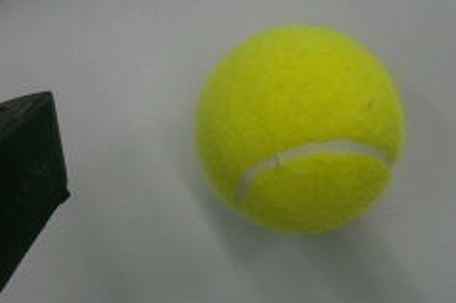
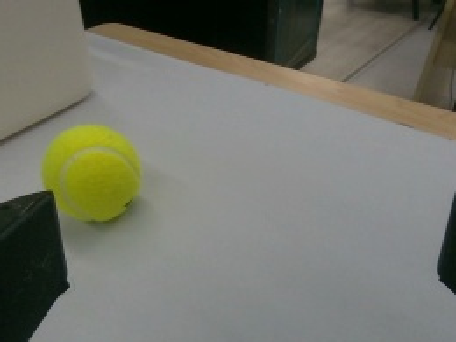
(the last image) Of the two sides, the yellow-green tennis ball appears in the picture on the left.
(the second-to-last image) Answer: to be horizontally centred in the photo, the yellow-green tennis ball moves left.
